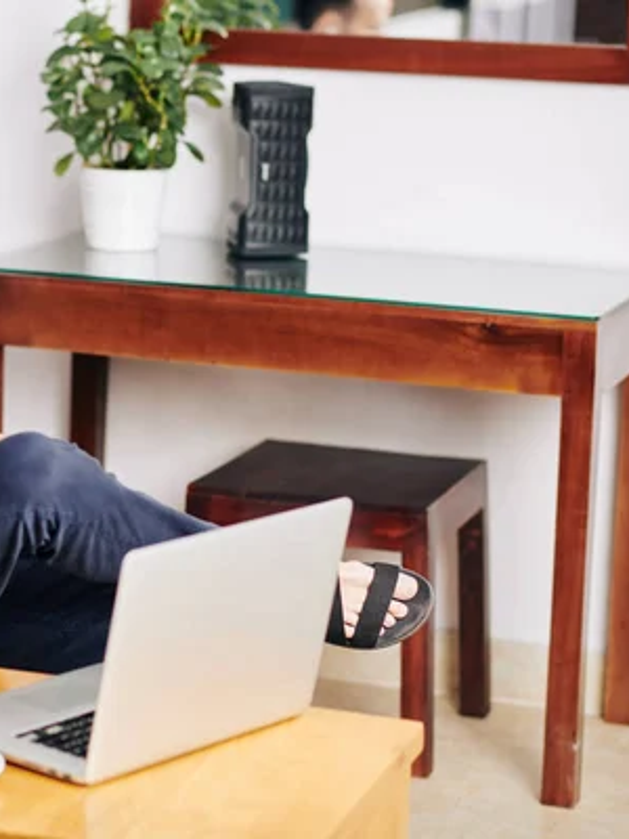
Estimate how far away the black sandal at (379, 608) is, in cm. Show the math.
Edges: (331, 606), (432, 606)
True span ≈ 11.9 cm
Span in the image = 432 − 331 = 101 px
Focal length ≈ 3060 px
Distance = focal length × true span ÷ span in the image = 3060 × 11.9 ÷ 101 = 360.5 cm
